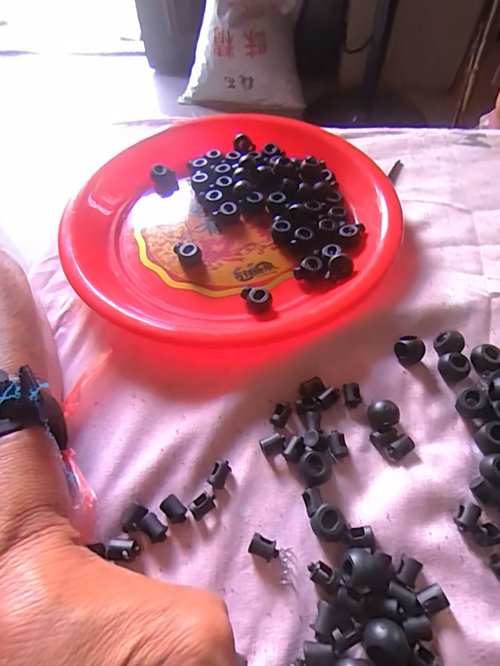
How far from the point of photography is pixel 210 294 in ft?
0.931

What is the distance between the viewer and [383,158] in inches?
14.30

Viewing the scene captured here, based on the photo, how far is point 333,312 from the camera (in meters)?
0.243

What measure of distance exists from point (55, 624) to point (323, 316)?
19.2cm

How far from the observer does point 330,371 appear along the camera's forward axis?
0.240 metres

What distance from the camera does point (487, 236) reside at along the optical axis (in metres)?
0.303

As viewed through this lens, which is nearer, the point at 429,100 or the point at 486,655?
the point at 486,655

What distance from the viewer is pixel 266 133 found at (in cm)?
35.6

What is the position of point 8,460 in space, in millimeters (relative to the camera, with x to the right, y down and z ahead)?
(-101, 53, 159)

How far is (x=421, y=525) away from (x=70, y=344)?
0.243m

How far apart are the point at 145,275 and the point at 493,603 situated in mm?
286

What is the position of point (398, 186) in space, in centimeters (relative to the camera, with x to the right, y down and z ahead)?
(13.4, -13.3, 34.3)

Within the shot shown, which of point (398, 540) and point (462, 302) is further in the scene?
point (462, 302)

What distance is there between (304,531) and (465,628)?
7.9 centimetres

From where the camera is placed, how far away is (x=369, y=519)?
0.198 metres

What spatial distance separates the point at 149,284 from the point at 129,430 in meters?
0.117

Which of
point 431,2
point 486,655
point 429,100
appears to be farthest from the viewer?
point 429,100

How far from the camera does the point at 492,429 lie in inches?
8.34

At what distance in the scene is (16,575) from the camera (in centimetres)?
12.7

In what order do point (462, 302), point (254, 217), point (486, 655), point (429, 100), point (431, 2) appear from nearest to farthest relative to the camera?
point (486, 655), point (462, 302), point (254, 217), point (431, 2), point (429, 100)

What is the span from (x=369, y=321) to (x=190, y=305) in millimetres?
127

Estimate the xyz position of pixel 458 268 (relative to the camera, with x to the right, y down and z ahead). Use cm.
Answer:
(15.7, -4.9, 28.7)

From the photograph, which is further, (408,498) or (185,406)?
(185,406)
